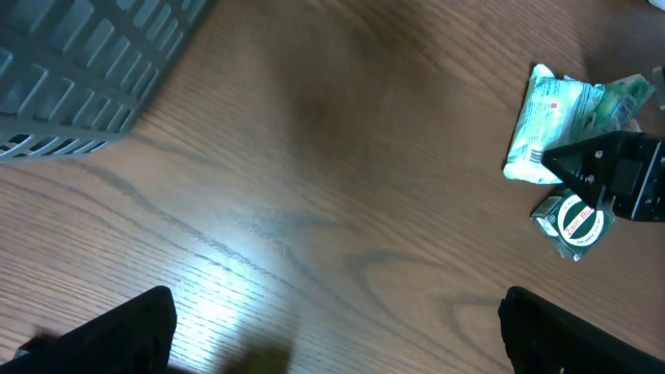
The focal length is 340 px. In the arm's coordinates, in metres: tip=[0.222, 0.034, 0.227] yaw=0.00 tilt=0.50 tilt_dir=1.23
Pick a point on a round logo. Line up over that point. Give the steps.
Round logo: at (580, 221)
Spot straight below the gripper: (291, 224)
Gap right in the image ≈ 0.302 m
Gap up in the image ≈ 0.003 m
Image right, in the arm's axes = (cos(yaw), sin(yaw)) = (cos(0.00), sin(0.00)) = (1.000, 0.000)
Image up, in the arm's axes = (-sin(yaw), cos(yaw)) = (0.000, 1.000)
Move = gap right * image right + gap up * image up = 0.302 * (1.000, 0.000) + 0.003 * (0.000, 1.000) = (0.302, 0.003) m
Goal = tip + move = (0.222, 0.034) + (0.302, 0.003) = (0.524, 0.037) m
Distance to move = sqrt(0.302^2 + 0.003^2) = 0.302 m
Lined up before the move (within 0.02 m)? 0.302 >= 0.02, so no
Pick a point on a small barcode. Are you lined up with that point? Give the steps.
Small barcode: at (536, 154)
Spot straight below the gripper: (291, 224)
Gap right in the image ≈ 0.247 m
Gap up in the image ≈ 0.073 m
Image right, in the arm's axes = (cos(yaw), sin(yaw)) = (cos(0.00), sin(0.00)) = (1.000, 0.000)
Image up, in the arm's axes = (-sin(yaw), cos(yaw)) = (0.000, 1.000)
Move = gap right * image right + gap up * image up = 0.247 * (1.000, 0.000) + 0.073 * (0.000, 1.000) = (0.247, 0.073) m
Goal = tip + move = (0.222, 0.034) + (0.247, 0.073) = (0.469, 0.107) m
Distance to move = sqrt(0.247^2 + 0.073^2) = 0.258 m
Lined up (within 0.02 m)? 0.258 >= 0.02, so no
